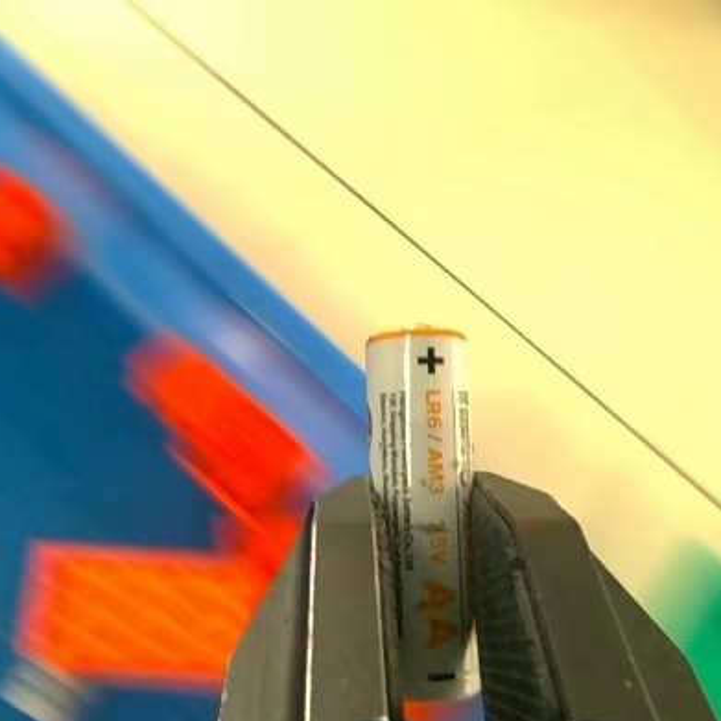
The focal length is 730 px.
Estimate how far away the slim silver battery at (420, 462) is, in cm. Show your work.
True size ≈ 4.6 cm
Endpoints: (416, 329), (428, 699)
Size in pixels = sqrt((428 - 416)^2 + (699 - 329)^2) = 370 px
Depth = focal length * true size / size in pixels = 730 * 4.6 / 370 = 9.1 cm
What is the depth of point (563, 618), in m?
0.07
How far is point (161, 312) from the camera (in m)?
0.23
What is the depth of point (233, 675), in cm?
6.5
